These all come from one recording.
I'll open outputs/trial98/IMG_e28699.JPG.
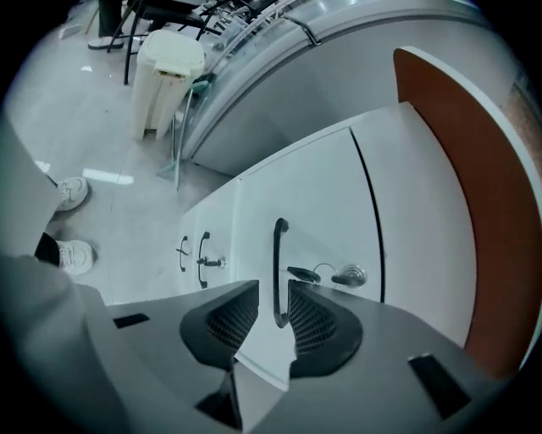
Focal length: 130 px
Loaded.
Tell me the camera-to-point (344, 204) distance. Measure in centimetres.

10.7 centimetres

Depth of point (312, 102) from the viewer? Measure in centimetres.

30.2 centimetres

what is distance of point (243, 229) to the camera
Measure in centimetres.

20.7 centimetres

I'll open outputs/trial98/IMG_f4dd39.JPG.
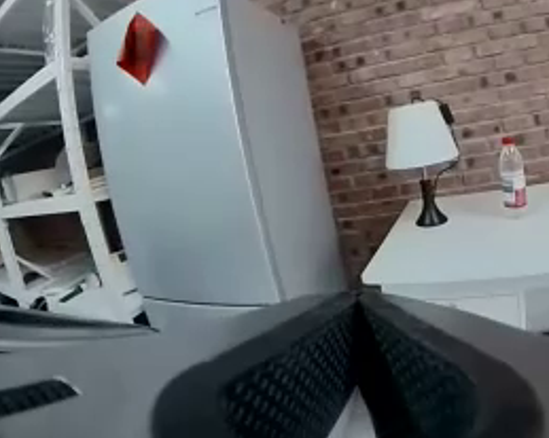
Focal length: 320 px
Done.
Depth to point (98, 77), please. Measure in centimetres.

87.8 centimetres

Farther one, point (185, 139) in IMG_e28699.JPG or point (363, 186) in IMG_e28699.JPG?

point (185, 139) in IMG_e28699.JPG

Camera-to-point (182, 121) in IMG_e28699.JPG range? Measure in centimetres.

47.7 centimetres

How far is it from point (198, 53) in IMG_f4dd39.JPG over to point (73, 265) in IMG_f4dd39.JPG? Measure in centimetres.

158.3 centimetres

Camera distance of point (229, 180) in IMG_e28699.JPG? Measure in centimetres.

75.6 centimetres

